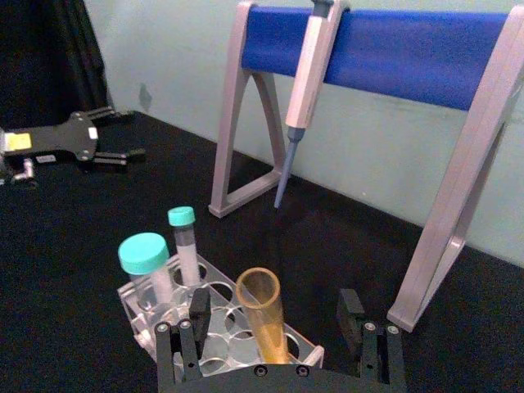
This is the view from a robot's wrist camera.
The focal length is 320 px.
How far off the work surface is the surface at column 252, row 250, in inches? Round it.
0in

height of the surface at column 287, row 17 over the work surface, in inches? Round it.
9in

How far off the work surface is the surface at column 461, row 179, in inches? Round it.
6in

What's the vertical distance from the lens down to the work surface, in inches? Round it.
13in

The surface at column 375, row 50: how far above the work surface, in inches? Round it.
9in

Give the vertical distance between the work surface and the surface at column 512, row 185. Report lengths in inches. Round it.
3in

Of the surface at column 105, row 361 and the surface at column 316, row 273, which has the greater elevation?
the surface at column 105, row 361

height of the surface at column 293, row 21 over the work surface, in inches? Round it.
9in

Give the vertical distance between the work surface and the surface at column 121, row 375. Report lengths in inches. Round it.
1in

